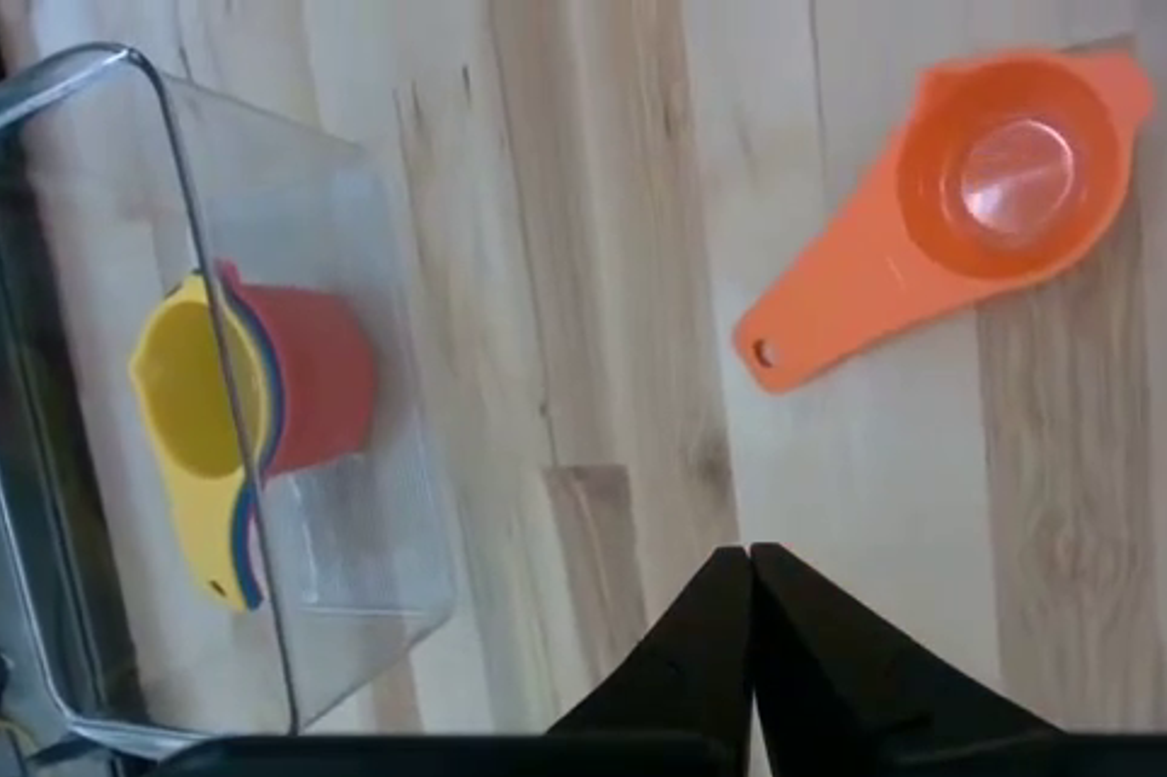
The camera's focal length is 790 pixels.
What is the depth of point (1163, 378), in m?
0.224
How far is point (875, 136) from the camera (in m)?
0.247
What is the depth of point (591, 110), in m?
0.287
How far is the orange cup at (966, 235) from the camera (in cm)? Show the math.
True size ≈ 5.3 cm
Edge pixels: (875, 168), (1031, 284)
Size in the image = √((1031 − 875)² + (284 − 168)²) = 194 px
Depth = focal length × true size ÷ size in the image = 790 × 5.3 ÷ 194 = 21.6 cm
